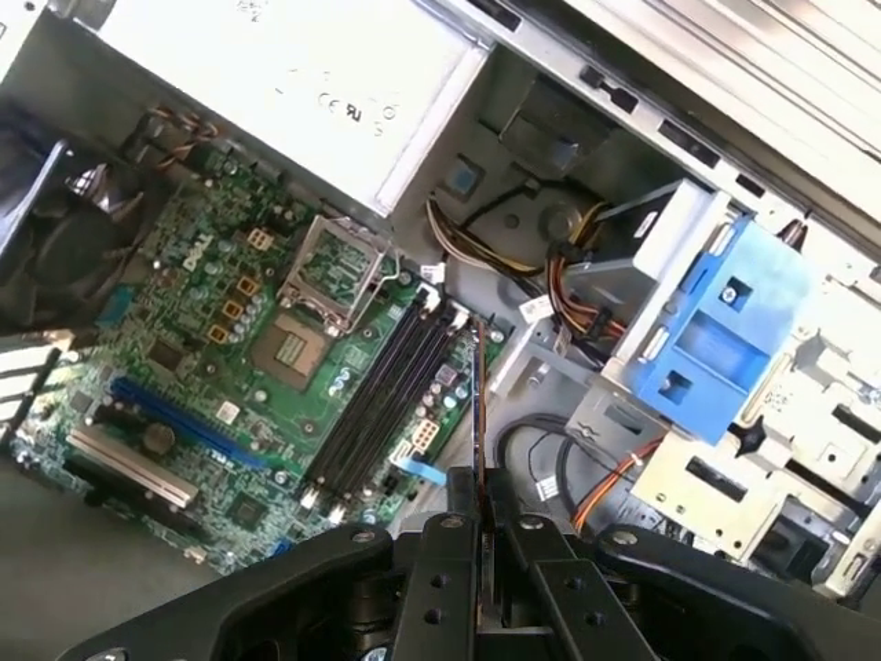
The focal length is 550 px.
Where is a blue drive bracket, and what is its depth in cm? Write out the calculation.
Pixel: (726, 322)
Endpoints: (664, 415), (780, 240)
Apparent span = sqrt((780 - 664)^2 + (415 - 240)^2) = 210 px
Actual span ≈ 8.1 cm
Depth = focal length * actual span / apparent span = 550 * 8.1 / 210 = 21.2 cm
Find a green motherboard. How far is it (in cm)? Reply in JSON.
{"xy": [237, 365], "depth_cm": 35.7}
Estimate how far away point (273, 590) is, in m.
0.089
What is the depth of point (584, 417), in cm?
32.6
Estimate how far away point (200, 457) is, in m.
0.362
